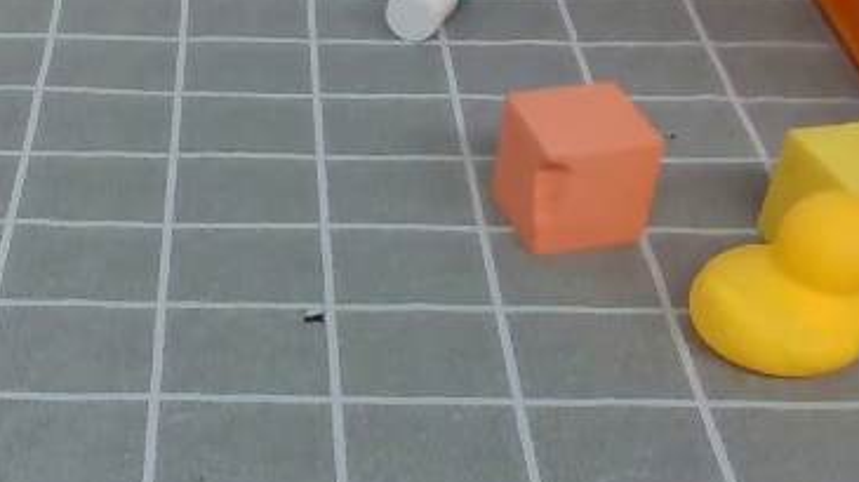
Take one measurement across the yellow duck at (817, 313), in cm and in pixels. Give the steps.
Real size: about 3.8 cm
Edges: (771, 245), (850, 362)
Size in pixels = sqrt((850 - 771)^2 + (362 - 245)^2) = 141 px
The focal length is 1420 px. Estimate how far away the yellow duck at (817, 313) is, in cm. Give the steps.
Depth = focal length * real size / size in pixels = 1420 * 3.8 / 141 = 38.3 cm
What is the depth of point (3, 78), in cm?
50.5
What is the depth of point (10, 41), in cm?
52.6
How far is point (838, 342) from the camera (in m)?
0.382
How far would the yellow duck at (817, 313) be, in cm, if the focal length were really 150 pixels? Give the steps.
Depth = focal length * real size / size in pixels = 150 * 3.8 / 141 = 4.0 cm
